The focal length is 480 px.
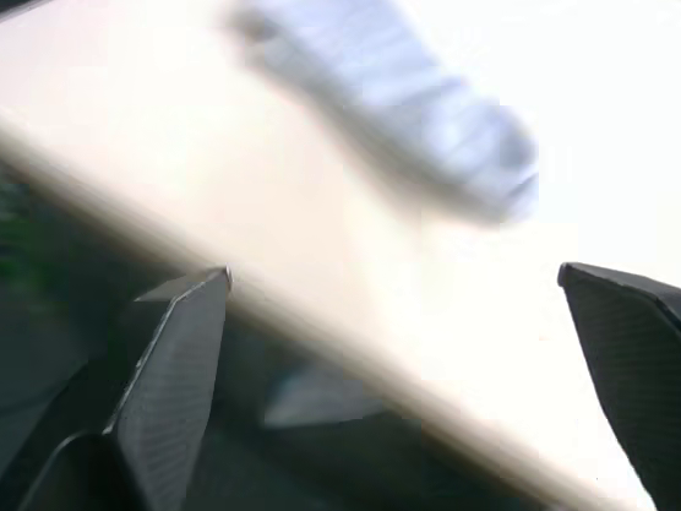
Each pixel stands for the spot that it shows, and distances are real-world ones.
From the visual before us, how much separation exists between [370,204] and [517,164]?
8.4cm

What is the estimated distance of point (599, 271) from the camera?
90 millimetres

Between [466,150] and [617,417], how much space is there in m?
0.166

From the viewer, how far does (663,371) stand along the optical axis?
0.068m

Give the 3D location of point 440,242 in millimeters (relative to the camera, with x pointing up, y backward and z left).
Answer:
(6, -206, -43)

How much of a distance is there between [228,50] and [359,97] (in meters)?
0.069

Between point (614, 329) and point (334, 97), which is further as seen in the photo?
point (334, 97)

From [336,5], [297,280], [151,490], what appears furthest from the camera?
[336,5]

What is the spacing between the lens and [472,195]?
0.740 feet

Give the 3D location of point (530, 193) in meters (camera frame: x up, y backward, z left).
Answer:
(0.030, -0.231, -0.092)

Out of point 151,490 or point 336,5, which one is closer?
point 151,490

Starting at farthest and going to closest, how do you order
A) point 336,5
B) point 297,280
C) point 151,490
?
point 336,5, point 297,280, point 151,490

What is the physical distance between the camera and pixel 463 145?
22.9 centimetres

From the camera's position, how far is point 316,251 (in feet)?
0.612

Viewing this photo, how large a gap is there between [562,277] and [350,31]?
0.204 metres

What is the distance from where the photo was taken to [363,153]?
0.725 ft

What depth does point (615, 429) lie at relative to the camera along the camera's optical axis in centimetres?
8.1

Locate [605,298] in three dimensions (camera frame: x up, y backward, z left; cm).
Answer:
(-0.7, -8.4, -4.6)

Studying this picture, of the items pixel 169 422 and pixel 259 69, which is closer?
pixel 169 422

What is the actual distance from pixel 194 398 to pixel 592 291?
7.2 cm

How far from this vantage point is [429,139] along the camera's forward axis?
0.226 metres

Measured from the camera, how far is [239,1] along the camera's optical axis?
0.253 m

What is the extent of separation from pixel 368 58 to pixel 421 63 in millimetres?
33
